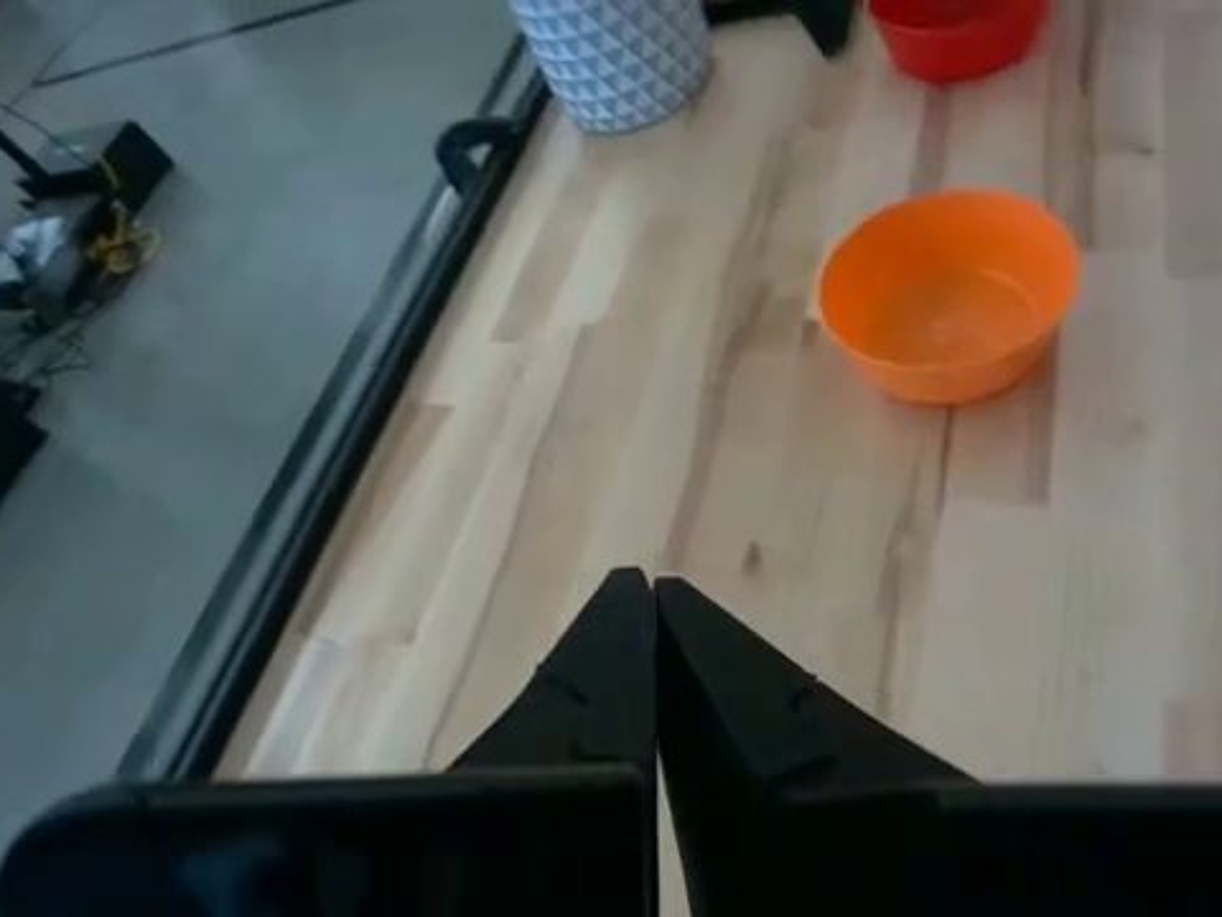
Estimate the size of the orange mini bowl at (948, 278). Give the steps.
Physical size ≈ 12.4 cm
Edge pixels: (866, 375), (1037, 203)
Size in the image = sqrt((1037 - 866)^2 + (375 - 203)^2) = 243 px
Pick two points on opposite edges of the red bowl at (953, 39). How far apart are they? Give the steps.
Physical size ≈ 9.0 cm
Edge pixels: (884, 42), (1032, 42)
Size in the image = 1032 - 884 = 148 px
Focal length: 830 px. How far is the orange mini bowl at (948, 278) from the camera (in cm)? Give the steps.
Depth = focal length * physical size / size in the image = 830 * 12.4 / 243 = 42.4 cm
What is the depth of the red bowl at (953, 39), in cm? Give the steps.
Depth = focal length * physical size / size in the image = 830 * 9.0 / 148 = 50.5 cm
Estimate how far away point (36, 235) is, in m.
3.19
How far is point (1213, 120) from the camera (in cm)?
44.5
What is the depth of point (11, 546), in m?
2.38
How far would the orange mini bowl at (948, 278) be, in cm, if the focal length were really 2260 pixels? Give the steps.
Depth = focal length * physical size / size in the image = 2260 * 12.4 / 243 = 115.3 cm
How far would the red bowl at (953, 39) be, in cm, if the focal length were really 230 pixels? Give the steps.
Depth = focal length * physical size / size in the image = 230 * 9.0 / 148 = 14.0 cm
